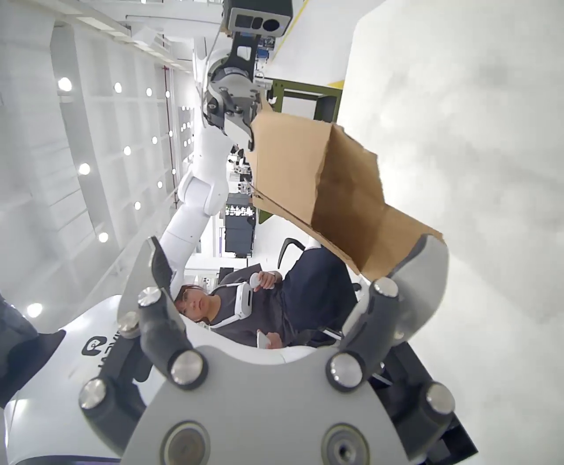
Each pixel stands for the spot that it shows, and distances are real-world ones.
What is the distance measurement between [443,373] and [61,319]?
588.1 centimetres

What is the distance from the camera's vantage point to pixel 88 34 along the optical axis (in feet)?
13.312

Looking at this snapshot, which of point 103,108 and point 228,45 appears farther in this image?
point 103,108

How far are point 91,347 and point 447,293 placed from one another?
53.2cm

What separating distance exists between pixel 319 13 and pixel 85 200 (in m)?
5.548

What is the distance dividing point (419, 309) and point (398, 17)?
560 millimetres

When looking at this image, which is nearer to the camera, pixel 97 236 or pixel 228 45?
pixel 228 45

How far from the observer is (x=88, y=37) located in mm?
4074

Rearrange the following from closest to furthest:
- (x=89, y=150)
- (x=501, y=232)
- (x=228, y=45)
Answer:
(x=501, y=232)
(x=228, y=45)
(x=89, y=150)

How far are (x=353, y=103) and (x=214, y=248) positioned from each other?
592.6 centimetres

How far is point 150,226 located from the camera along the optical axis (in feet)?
21.291

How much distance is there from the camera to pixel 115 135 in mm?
5141

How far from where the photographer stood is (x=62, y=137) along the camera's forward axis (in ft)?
12.535

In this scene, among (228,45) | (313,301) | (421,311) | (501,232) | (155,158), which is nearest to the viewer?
(421,311)

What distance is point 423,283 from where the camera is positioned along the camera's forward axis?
0.073 meters

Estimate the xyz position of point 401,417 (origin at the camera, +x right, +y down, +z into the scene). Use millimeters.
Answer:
(41, 64, 61)

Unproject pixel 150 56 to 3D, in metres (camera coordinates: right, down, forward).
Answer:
(-3.889, -5.089, 6.146)

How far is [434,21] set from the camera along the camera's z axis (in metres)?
0.300

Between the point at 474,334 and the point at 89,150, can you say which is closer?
the point at 474,334

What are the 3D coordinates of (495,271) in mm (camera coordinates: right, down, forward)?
(267, 63, 231)

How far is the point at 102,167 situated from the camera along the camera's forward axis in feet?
15.718

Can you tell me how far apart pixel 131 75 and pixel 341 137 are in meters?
7.820

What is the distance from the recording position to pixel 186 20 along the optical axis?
190.73 inches
